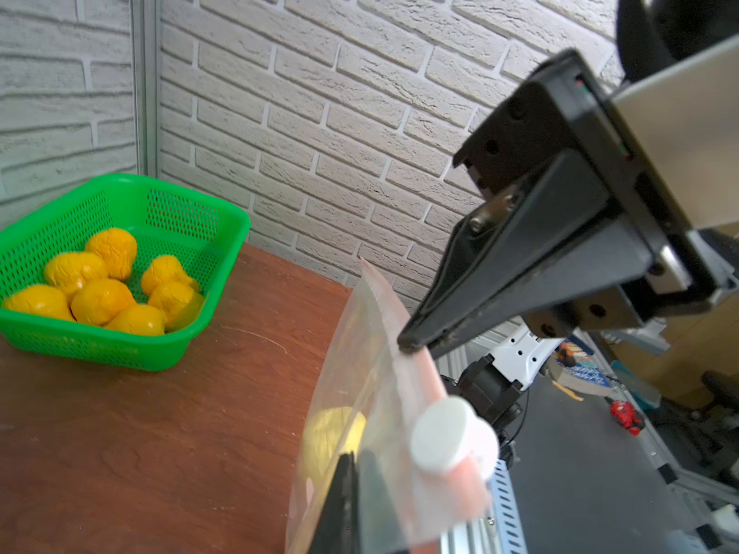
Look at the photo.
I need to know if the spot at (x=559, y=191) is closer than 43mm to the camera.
Nope.
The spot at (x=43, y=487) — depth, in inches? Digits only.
11.2
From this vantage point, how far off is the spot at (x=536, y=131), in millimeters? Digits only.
116
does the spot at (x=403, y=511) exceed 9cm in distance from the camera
Nope.
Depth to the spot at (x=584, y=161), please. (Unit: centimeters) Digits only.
10.6
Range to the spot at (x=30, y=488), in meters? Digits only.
0.281
